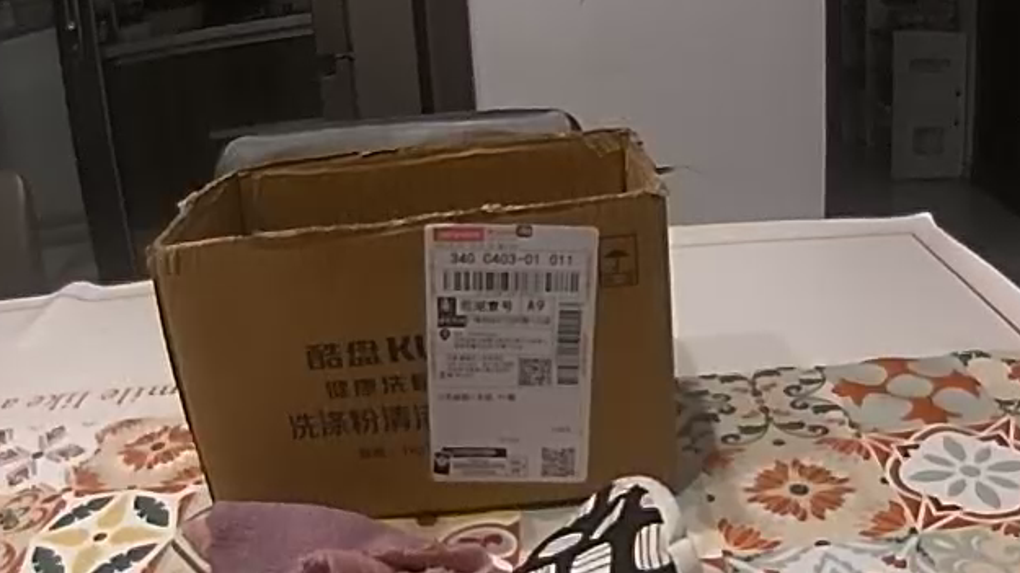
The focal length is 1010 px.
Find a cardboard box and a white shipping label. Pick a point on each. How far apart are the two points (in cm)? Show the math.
Cardboard box: pixel (289, 275), depth ≈ 41.2 cm
White shipping label: pixel (508, 289), depth ≈ 42.7 cm
Offset in the image plane ≈ 9.4 cm
Depth offset = 42.7 - 41.2 = 1.5 cm
Straight-line distance = √(offset in the image plane² + depth offset²) = √(9.4² + 1.5²) = 9.5 cm
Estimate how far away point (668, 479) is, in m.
0.479
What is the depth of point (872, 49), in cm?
357.9
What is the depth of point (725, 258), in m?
0.795
